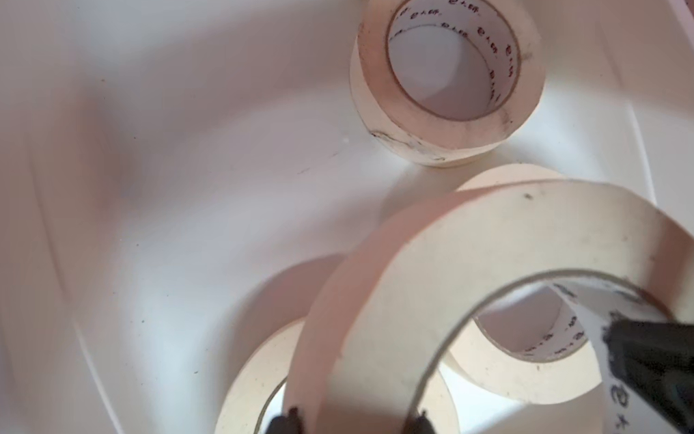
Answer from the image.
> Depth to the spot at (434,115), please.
About 25.3 cm.
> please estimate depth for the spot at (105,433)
About 20.1 cm.
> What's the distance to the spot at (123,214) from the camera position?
About 25.7 cm.
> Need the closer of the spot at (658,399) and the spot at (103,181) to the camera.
The spot at (658,399).
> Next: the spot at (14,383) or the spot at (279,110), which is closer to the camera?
The spot at (14,383).
